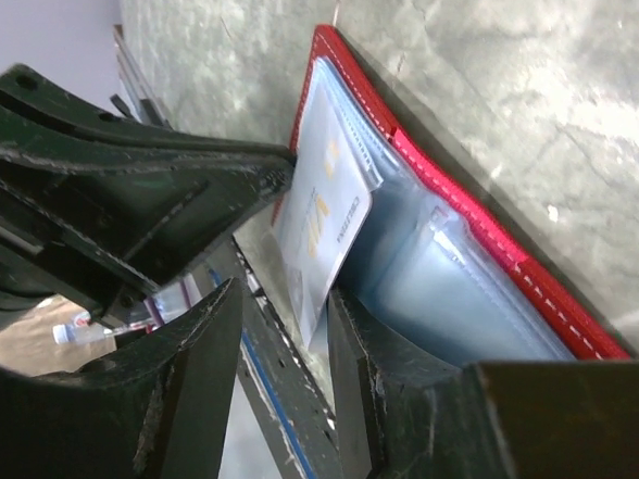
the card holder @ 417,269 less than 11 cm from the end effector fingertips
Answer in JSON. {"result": true}
